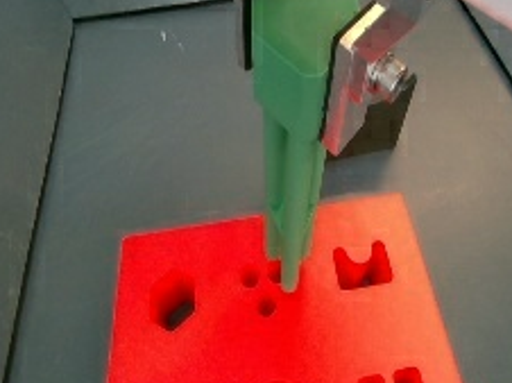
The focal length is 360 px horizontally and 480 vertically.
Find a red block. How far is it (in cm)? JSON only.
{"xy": [218, 343], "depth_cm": 24.1}
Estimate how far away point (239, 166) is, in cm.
37.2
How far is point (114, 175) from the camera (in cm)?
36.6
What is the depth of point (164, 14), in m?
0.491
